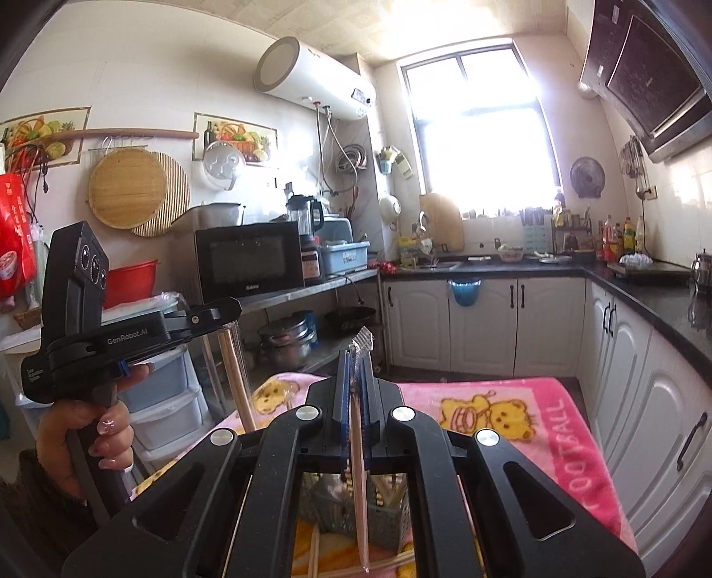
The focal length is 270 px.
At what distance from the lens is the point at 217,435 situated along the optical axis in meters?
0.066

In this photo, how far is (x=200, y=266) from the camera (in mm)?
813

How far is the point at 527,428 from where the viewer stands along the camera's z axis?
0.403m

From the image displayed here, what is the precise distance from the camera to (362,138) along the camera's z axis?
1.867m

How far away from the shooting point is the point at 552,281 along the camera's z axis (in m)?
1.167

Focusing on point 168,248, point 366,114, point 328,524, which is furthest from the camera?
point 366,114

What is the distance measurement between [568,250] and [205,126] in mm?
2280

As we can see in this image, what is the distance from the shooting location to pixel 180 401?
735 mm

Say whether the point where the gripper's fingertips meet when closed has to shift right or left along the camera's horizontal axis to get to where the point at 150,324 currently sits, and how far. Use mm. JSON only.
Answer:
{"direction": "left", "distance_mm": 117}

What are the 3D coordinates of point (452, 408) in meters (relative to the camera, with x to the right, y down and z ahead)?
(0.220, 0.256, 0.538)

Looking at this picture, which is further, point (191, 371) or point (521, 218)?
point (521, 218)

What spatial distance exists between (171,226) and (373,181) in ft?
4.712

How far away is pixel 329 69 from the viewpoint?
1277 mm

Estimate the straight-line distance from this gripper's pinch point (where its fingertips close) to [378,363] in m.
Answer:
1.652

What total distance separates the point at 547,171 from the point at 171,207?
2.381m

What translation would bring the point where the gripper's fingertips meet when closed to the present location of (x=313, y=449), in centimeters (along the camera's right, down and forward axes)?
(-1.3, 0.9, -6.0)

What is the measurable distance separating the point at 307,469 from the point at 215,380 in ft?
2.974

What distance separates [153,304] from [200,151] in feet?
2.875

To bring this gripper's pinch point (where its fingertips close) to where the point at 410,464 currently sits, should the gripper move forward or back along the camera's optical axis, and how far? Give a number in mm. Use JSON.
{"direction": "back", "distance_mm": 64}

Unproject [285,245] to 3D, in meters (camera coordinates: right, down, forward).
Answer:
(-0.252, -0.176, 0.984)

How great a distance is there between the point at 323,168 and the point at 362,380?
1.987 meters

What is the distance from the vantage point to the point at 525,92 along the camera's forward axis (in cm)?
143.0

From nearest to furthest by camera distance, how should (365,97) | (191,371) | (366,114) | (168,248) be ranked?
(191,371) → (168,248) → (365,97) → (366,114)

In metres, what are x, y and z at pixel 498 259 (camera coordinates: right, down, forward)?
(0.992, -0.227, 1.680)

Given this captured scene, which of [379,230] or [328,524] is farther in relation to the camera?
[379,230]

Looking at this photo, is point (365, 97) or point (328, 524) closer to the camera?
point (328, 524)

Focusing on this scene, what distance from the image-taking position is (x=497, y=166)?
1.741m
